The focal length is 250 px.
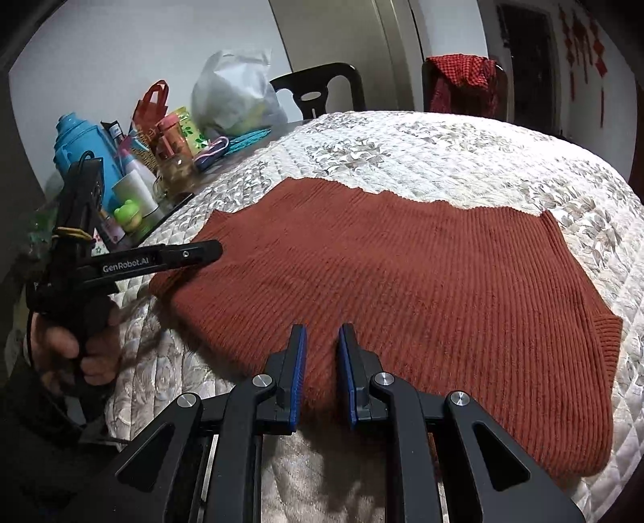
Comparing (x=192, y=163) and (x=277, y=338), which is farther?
(x=192, y=163)

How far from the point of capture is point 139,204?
1.381 feet

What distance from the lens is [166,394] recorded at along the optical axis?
13.8cm

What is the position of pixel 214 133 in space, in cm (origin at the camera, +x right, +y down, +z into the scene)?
(-37.4, -48.6, 72.8)

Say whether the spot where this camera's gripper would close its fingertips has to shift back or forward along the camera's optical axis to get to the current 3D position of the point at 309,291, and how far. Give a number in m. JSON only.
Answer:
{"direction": "forward", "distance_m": 0.022}

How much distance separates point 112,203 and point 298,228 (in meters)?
0.500

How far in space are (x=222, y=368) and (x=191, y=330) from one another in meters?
0.039

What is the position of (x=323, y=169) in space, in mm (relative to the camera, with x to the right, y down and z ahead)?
(5, -143, 332)

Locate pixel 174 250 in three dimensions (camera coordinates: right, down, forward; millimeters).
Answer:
(-106, -14, 158)

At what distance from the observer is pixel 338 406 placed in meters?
0.103

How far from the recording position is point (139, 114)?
20.20 inches

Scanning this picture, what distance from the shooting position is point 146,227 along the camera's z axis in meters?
0.386

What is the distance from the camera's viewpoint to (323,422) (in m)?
0.107

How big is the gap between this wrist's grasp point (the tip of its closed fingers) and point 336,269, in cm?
4.9

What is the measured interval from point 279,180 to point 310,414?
31.2 cm

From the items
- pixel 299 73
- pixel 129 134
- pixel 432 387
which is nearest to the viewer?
pixel 432 387

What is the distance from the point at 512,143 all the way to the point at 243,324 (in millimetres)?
492

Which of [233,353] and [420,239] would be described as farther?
[420,239]

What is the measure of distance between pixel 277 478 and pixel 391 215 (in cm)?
20.1

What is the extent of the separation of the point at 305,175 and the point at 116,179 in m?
0.485

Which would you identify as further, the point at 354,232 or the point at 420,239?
the point at 354,232

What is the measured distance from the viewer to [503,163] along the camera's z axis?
250 millimetres

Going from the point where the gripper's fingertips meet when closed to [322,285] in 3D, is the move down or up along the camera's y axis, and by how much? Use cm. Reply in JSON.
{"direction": "up", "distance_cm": 2.7}

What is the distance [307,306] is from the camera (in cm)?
14.3

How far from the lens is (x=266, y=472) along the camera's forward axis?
0.095 meters

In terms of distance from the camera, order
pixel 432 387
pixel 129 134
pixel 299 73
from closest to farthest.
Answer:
pixel 432 387 < pixel 129 134 < pixel 299 73

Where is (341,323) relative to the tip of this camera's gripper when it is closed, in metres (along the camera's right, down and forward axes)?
(0.010, -0.008, 0.001)
